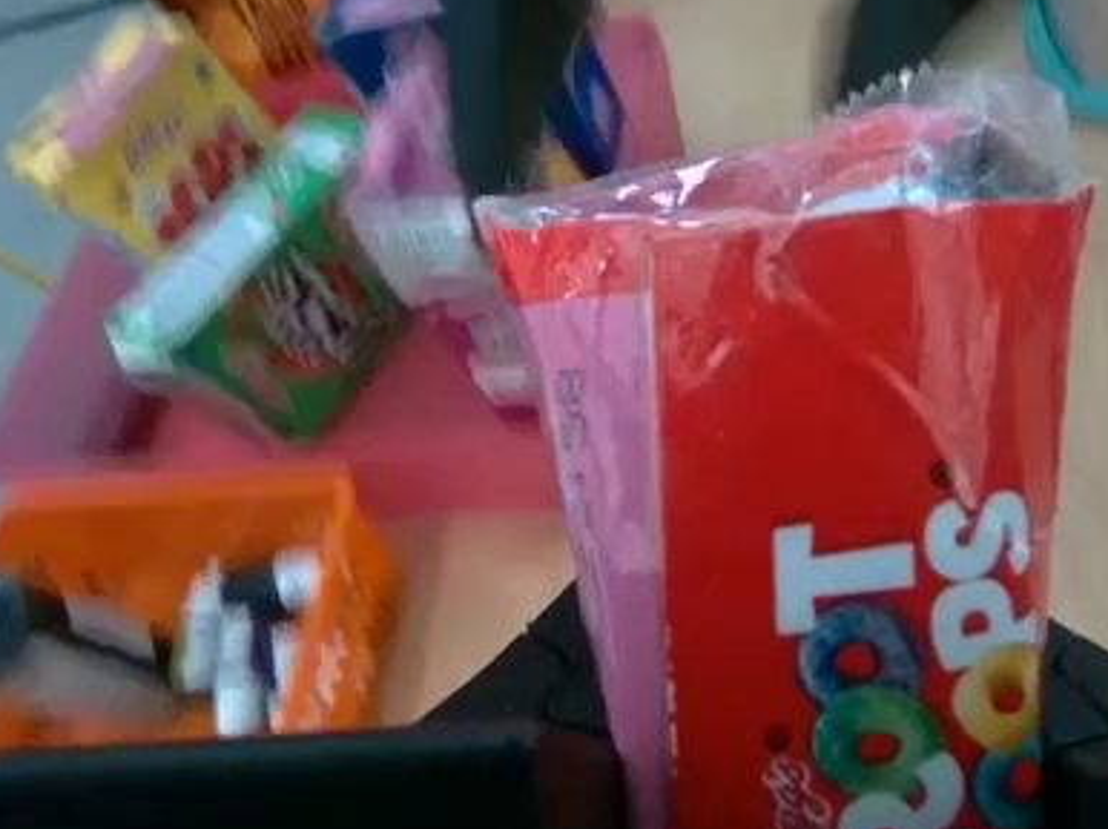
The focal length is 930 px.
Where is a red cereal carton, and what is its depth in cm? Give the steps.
Pixel: (796, 296)
Edge pixels: (582, 574), (1054, 462)
Apparent size = √((1054 − 582)² + (574 − 462)²) = 485 px
Physical size ≈ 3.2 cm
Depth = focal length × physical size / apparent size = 930 × 3.2 / 485 = 6.1 cm
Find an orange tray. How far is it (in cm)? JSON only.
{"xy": [113, 537], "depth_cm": 34.4}
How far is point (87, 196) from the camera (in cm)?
32.2
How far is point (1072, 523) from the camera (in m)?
0.276
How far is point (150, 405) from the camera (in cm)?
40.1
